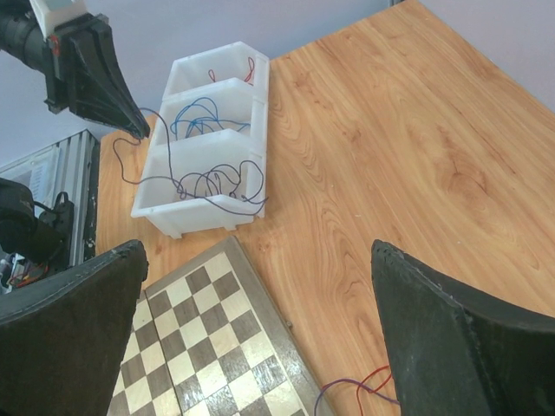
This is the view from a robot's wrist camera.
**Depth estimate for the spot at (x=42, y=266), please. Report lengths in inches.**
23.7

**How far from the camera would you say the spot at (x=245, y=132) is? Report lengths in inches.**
25.8

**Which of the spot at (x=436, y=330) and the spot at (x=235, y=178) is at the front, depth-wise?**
spot at (x=436, y=330)

